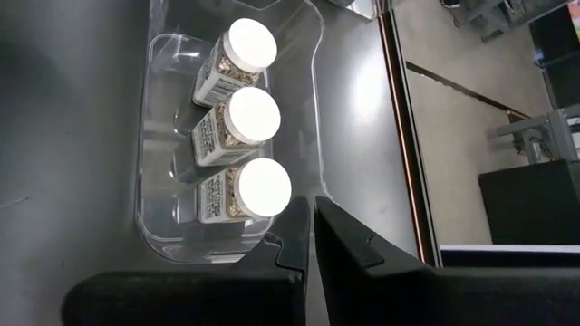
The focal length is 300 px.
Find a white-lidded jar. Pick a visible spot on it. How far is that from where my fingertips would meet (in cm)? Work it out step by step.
Where the fingertips would meet: at (318, 211), depth ≈ 10.9 cm
White-lidded jar: at (245, 51), depth ≈ 24.9 cm
Ahead = object depth − fingertip depth = 24.9 − 10.9 = 14.0 cm
Right of the fingertips ≈ -4.8 cm
Down from the fingertips ≈ -11.2 cm
Total distance = √(ahead² + right² + down²) = √(14.0² + (-4.8)² + (-11.2)²) = 18.6 cm
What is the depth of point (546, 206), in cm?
200.1
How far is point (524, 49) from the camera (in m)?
3.93
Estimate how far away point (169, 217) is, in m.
0.29
